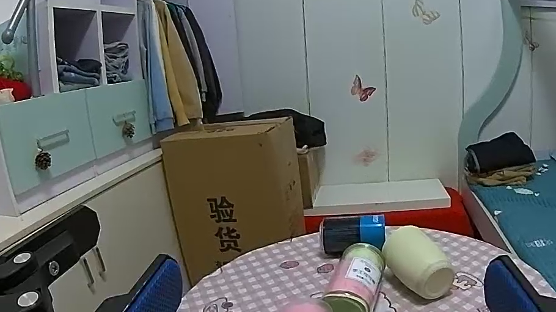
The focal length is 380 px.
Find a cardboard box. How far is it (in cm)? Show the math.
Location: (312, 156)
Endpoints: (310, 148), (310, 207)
Apparent size = 207 - 148 = 59 px
True size: about 27.6 cm
Depth = focal length * true size / apparent size = 380 * 27.6 / 59 = 177.8 cm
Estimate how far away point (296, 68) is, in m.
1.86
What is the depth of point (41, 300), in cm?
7.2
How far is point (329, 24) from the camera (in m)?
1.79
